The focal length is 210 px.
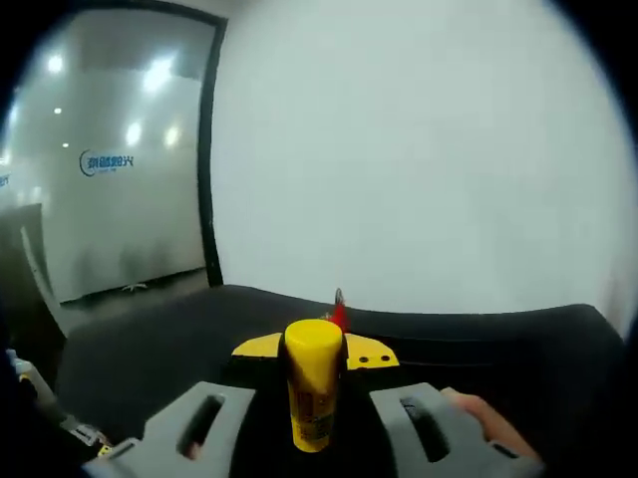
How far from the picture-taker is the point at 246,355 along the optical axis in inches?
3.08

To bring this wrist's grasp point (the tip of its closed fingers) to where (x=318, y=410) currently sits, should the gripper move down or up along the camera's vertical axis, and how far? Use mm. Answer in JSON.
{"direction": "down", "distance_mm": 44}

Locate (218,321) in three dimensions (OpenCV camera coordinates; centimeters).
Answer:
(-24.1, 20.6, 45.4)

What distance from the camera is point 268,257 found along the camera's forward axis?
2.087ft

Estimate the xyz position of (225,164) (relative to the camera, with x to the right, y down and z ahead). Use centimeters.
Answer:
(-34.0, -27.6, 71.0)

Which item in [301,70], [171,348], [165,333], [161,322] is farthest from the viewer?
[301,70]

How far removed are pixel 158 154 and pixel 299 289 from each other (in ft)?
2.45

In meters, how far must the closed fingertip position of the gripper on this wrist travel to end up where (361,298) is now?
0.38

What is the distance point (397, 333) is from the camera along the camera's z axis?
34.5 centimetres

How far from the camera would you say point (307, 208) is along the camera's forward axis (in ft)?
1.74

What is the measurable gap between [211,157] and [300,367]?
898 millimetres

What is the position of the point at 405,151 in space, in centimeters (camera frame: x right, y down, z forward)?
(18.2, -17.7, 38.0)

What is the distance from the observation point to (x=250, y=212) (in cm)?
65.6

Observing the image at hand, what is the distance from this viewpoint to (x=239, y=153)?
2.153ft

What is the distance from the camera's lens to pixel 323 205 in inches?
19.85

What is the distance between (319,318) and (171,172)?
0.77 m

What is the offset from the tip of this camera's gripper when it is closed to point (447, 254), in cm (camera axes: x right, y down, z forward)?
(24.9, -2.3, 23.5)

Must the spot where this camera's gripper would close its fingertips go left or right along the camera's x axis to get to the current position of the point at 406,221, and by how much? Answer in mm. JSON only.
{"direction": "right", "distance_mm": 172}

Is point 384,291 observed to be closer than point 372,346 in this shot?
No

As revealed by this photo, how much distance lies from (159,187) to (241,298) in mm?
533

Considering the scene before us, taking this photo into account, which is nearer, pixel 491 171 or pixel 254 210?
pixel 491 171

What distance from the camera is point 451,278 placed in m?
0.36

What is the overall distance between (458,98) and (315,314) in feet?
1.92

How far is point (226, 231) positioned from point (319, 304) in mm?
454

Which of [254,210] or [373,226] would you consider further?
[254,210]

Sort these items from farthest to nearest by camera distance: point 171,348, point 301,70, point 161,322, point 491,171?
1. point 301,70
2. point 161,322
3. point 171,348
4. point 491,171

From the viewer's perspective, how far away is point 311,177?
0.51m
